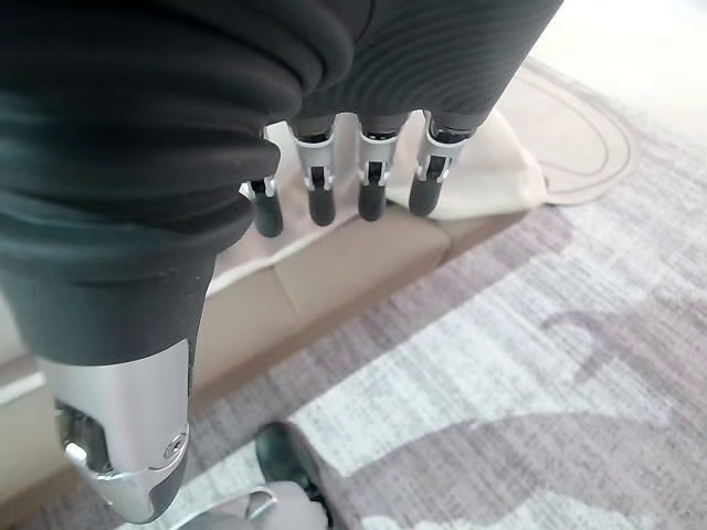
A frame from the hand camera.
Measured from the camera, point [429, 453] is 55 centimetres away.
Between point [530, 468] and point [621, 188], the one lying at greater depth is point [621, 188].
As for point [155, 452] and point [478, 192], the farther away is point [478, 192].
